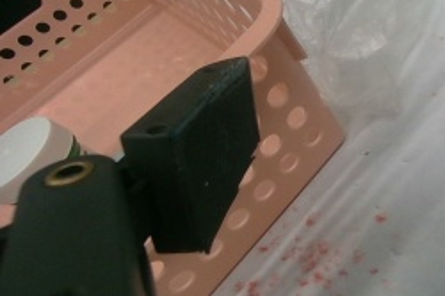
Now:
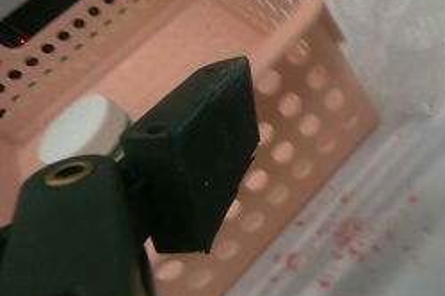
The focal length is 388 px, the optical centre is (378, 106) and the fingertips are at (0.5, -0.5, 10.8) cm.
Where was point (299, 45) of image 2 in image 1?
[261, 61]
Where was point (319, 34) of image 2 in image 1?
[279, 50]
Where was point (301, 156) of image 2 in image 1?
[263, 177]
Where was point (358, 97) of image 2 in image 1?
[322, 114]
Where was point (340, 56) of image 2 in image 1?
[302, 72]
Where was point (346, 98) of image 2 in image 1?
[309, 116]
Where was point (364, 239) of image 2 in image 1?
[330, 263]
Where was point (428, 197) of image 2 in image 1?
[395, 216]
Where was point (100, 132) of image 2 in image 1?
[42, 156]
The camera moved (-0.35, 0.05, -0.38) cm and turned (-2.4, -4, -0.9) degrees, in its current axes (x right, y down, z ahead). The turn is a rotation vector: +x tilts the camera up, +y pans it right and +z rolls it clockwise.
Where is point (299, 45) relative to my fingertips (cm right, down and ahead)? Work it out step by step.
In image 1: (261, 61)
Lens distortion: small
Without the rotation = (261, 61) rotated by (2.4, 4, 0.9) degrees = (290, 44)
Parallax in x = 290 − 299 = -9 px, too small to triangulate
Estimated depth ≈ 13.5 cm
Right of the camera = (x − centre x) × depth / focal length = (299 − 378) × 13.5 / 388 = -2.7 cm
Down from the camera = (y − centre y) × depth / focal length = (45 − 106) × 13.5 / 388 = -2.1 cm
From the fingertips = (right, down, depth) − fingertips = (-2.7, -2.1, 13.5) − (0.5, -0.5, 10.8) = (-3.2, -1.6, 2.7) cm
Between the fingers? no
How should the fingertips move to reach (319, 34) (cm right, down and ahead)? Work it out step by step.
In image 1: (279, 50)
Lens distortion: small
Without the rotation = (279, 50) rotated by (2.4, 4, 0.9) degrees = (308, 33)
Parallax in x = 308 − 319 = -11 px
Pixels from centre = 308 − 378 = -70 px
Depth = (focal length × move right − pixels from centre × move ahead) / parallax = (388 × (-0.35) − (-70) × (-0.38)) / (-11) = (-135.8 − 26.6) / (-11) = -162.4 / (-11) = 14.8 cm
Right of the camera = (x − centre x) × depth / focal length = (319 − 378) × 14.8 / 388 = -2.3 cm
Down from the camera = (y − centre y) × depth / focal length = (34 − 106) × 14.8 / 388 = -2.7 cm
From the fingertips = (right, down, depth) − fingertips = (-2.3, -2.7, 14.8) − (0.5, -0.5, 10.8) = (-2.8, -2.2, 4.0) cm
Between the fingers? no
